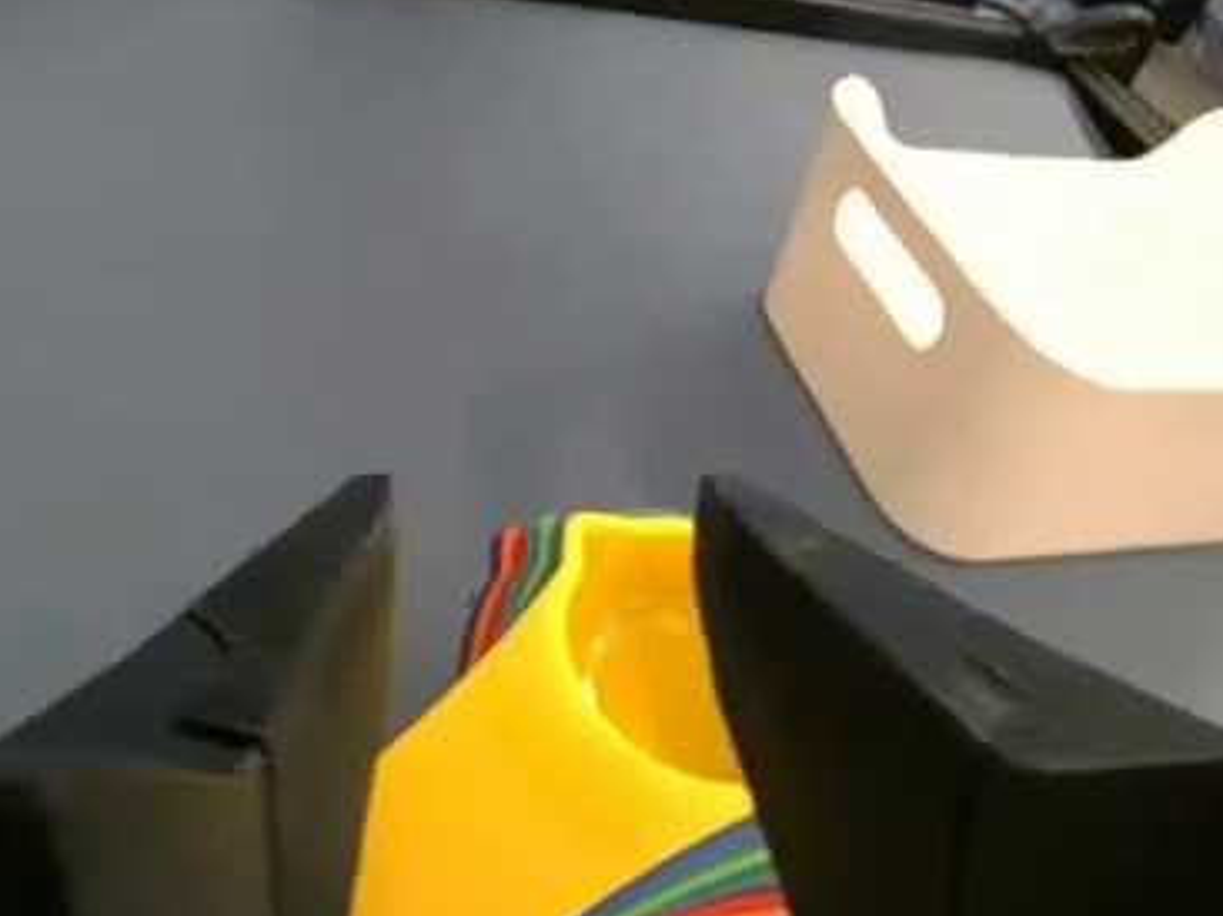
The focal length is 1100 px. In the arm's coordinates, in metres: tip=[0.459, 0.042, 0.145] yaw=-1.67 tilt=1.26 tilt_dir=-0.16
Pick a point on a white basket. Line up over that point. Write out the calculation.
White basket: at (1004, 302)
Where the gripper would land: (454, 886)
Error right in the picture ≈ 0.131 m
Error up in the picture ≈ 0.142 m
Picture right, in the arm's axes = (cos(yaw), sin(yaw)) = (cos(-1.67), sin(-1.67)) = (-0.099, -0.995)
Picture up, in the arm's axes = (-sin(yaw), cos(yaw)) = (0.995, -0.099)
Move = error right × picture right + error up × picture up = 0.131 × (-0.099, -0.995) + 0.142 × (0.995, -0.099) = (0.128, -0.144) m
New position = tip + move = (0.459, 0.042) + (0.128, -0.144) = (0.587, -0.102) m
Length of the move = √(0.128² + (-0.144)²) = 0.193 m
Lined up already (within 0.02 m)? 0.193 ≥ 0.02, so no
